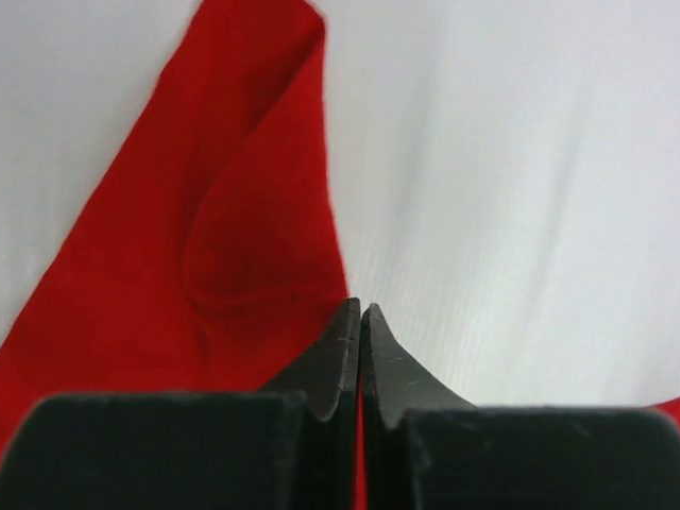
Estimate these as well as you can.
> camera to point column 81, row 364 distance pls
About 126 millimetres from the camera.
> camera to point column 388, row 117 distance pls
About 155 millimetres from the camera.
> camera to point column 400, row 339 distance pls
About 184 millimetres from the camera.
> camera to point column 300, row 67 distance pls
About 135 millimetres from the camera.
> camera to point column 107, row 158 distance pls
About 118 millimetres from the camera.
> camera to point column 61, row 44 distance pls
About 107 millimetres from the camera.
